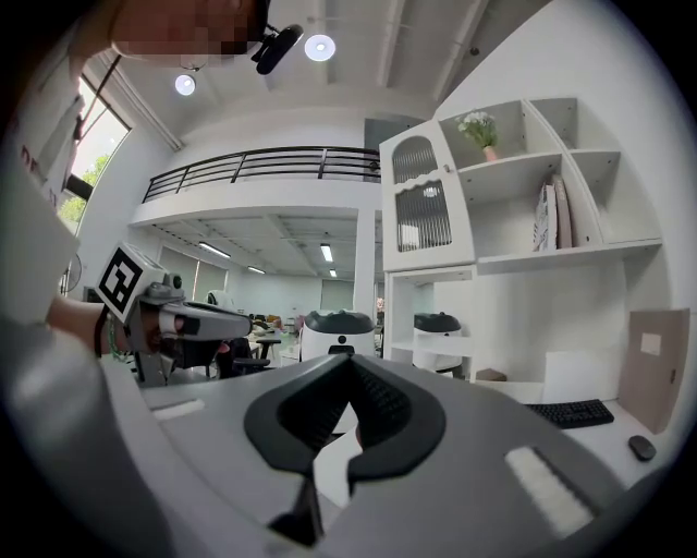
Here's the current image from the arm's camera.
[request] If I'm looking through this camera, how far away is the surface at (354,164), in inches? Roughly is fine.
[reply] About 96 in
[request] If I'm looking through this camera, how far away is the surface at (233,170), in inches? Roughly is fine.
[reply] About 89 in
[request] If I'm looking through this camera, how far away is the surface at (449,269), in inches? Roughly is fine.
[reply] About 18 in
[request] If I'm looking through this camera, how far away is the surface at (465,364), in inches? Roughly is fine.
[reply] About 44 in
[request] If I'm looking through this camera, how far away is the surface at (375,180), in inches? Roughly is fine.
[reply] About 96 in
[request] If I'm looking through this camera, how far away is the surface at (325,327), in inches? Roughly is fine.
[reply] About 41 in
